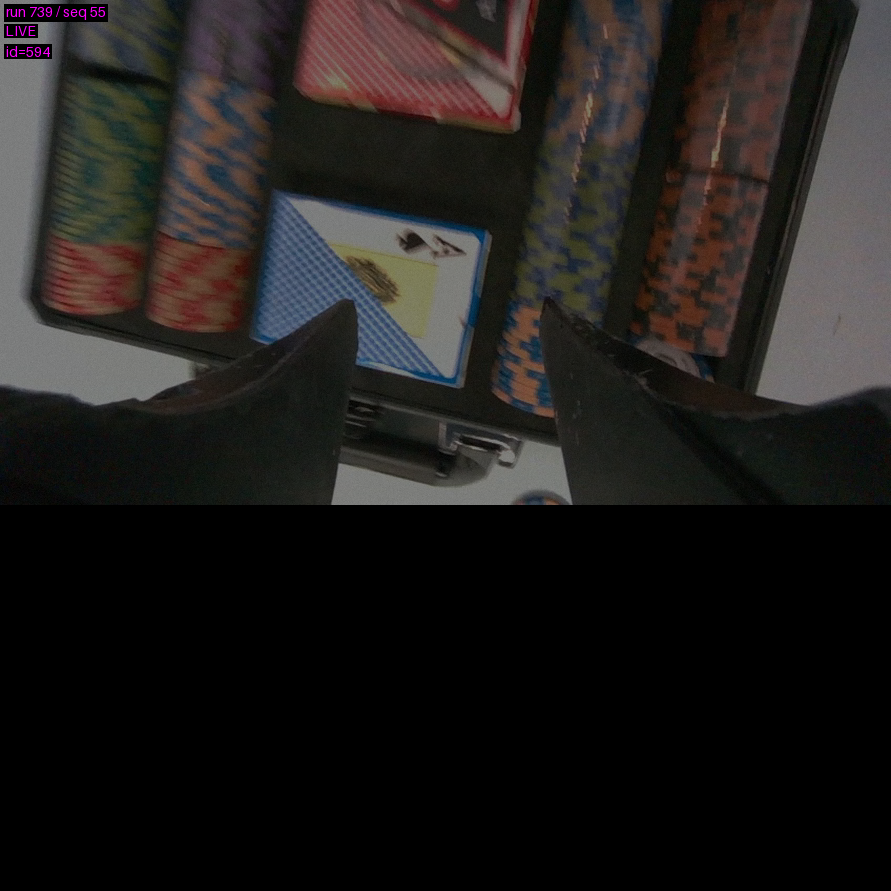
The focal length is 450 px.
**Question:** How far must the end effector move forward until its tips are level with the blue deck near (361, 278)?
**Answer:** roughly 1.1 inches

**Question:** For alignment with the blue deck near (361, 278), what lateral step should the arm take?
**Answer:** 1.4 inches to the left

